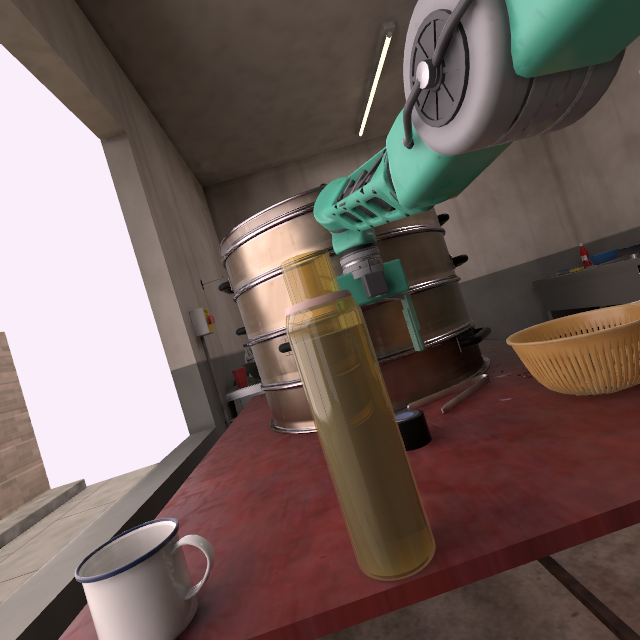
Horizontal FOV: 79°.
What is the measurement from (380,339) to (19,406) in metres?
5.882

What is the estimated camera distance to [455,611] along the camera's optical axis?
134.1cm

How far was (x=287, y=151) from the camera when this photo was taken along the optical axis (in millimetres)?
3488

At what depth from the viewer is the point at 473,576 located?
316 millimetres

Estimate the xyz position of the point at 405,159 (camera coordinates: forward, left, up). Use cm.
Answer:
(32.9, -7.3, 13.7)

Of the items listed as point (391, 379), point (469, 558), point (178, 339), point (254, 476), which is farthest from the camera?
point (178, 339)

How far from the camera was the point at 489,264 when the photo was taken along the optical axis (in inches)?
148.36

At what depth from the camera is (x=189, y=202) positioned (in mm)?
2782

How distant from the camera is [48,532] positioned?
3687 mm

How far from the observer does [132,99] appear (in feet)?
6.779

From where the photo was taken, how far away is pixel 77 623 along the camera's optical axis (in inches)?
15.87

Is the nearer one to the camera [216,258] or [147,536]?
[147,536]

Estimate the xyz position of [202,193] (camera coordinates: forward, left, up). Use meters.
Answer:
(3.568, 1.087, 1.171)

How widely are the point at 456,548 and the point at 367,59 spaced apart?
116.75 inches

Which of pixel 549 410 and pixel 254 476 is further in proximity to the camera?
pixel 254 476

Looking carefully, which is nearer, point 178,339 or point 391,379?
point 391,379

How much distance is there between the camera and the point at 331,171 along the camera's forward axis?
3732 mm

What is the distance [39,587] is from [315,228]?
2.701ft

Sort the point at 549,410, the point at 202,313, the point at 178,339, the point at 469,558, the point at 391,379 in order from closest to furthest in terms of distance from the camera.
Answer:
1. the point at 469,558
2. the point at 549,410
3. the point at 391,379
4. the point at 178,339
5. the point at 202,313

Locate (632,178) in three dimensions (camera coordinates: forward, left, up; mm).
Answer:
(3083, -2499, 1131)

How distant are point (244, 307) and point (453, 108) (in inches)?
31.78

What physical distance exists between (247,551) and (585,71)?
51.8cm

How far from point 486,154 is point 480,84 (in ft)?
0.320
